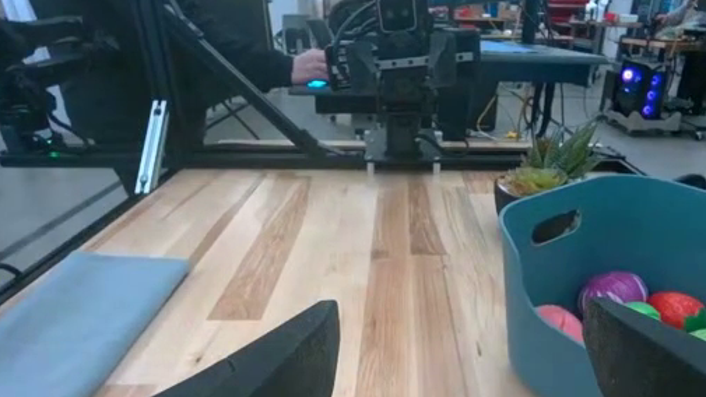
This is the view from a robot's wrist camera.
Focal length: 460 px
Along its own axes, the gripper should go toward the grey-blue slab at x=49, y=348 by 28.3 centimeters left and 13.7 centimeters down.
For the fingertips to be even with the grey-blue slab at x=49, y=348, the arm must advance 18.4 centimeters.
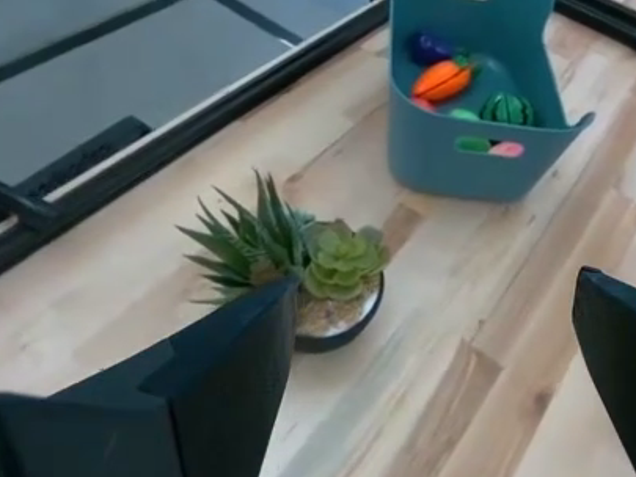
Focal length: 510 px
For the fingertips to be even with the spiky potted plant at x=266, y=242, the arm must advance 20.8 centimeters.
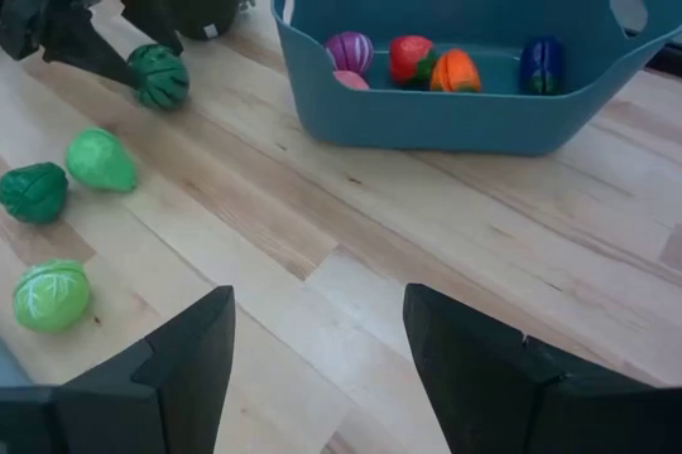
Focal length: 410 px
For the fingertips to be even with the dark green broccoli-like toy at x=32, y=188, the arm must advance 22.2 centimeters.
